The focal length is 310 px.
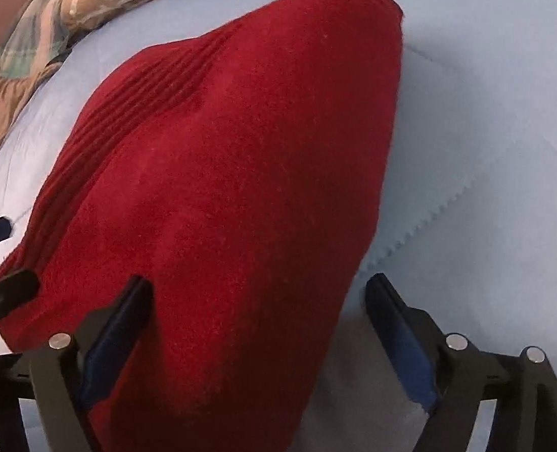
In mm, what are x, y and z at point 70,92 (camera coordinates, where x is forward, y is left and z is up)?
(415, 360, 225)

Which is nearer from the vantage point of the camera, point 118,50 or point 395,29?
point 395,29

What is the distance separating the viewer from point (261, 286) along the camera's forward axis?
0.294 ft

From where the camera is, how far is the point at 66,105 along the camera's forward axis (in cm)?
38.8

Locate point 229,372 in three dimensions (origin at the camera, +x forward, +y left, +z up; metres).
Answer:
(0.083, 0.013, -0.043)

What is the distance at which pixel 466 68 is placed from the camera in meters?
0.16

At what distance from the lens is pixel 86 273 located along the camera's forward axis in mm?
126

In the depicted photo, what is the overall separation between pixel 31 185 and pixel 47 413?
39.1 cm

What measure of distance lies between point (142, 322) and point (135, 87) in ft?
0.40

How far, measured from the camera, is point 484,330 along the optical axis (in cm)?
10.3

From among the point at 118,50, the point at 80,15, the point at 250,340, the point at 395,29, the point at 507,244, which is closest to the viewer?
the point at 250,340

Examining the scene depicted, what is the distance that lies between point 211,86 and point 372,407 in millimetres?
154

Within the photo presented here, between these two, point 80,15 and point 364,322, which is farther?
point 80,15

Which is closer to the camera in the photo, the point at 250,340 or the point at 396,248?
the point at 250,340

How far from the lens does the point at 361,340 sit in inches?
4.73

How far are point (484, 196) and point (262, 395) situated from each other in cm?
12.8

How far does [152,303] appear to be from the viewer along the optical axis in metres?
0.10

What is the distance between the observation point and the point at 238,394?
8.3cm

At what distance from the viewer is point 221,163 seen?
0.10 meters

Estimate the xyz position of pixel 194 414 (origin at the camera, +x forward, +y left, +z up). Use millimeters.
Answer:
(80, 24, -58)

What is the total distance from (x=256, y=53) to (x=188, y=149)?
5.1 cm

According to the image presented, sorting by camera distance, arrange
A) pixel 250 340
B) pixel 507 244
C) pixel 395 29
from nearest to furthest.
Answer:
1. pixel 250 340
2. pixel 507 244
3. pixel 395 29

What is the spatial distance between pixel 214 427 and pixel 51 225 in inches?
5.42
